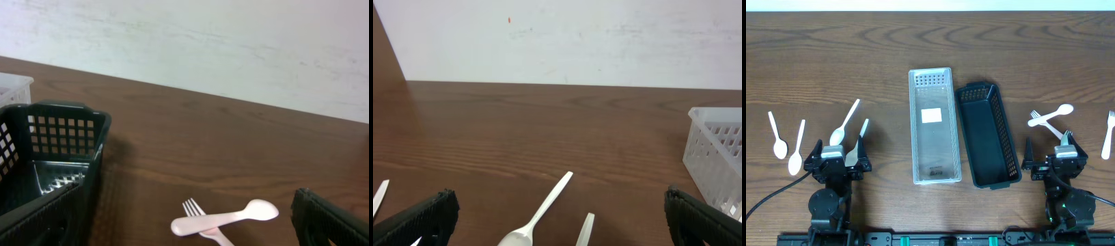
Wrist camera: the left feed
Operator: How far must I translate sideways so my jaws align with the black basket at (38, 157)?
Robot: Estimate: 21.1 cm to the left.
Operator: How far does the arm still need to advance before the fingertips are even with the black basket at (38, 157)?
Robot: That'd be 18.9 cm.
